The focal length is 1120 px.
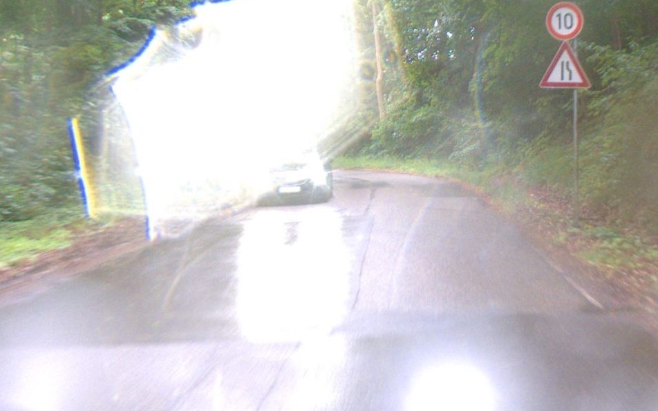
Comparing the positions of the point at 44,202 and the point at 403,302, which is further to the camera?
the point at 44,202

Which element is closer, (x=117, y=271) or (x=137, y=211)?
(x=117, y=271)

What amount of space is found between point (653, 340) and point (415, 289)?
10.8ft

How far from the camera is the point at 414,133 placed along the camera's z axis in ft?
207

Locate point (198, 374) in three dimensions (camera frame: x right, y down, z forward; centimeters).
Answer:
(-84, 103, 740)

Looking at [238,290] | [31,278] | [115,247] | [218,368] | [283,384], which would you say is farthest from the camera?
[115,247]

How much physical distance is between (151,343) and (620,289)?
485 centimetres

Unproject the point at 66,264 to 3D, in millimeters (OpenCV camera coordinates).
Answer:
(-3287, 705, 14534)

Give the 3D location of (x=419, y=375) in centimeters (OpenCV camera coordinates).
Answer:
(58, 103, 717)

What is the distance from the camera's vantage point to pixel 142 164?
114 ft

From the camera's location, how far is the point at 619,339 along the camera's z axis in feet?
27.7

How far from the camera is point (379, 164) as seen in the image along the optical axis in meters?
62.6

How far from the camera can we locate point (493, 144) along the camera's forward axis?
52.1 m

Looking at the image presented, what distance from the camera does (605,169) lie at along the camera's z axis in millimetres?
25029

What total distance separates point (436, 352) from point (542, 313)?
6.67 ft

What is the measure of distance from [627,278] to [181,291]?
182 inches

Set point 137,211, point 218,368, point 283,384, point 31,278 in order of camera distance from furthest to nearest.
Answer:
1. point 137,211
2. point 31,278
3. point 218,368
4. point 283,384

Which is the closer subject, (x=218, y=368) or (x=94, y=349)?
(x=218, y=368)

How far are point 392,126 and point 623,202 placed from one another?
151 ft

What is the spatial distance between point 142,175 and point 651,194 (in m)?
17.8

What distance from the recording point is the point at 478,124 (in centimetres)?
5139

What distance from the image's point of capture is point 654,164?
65.1ft

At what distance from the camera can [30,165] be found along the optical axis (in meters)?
23.5
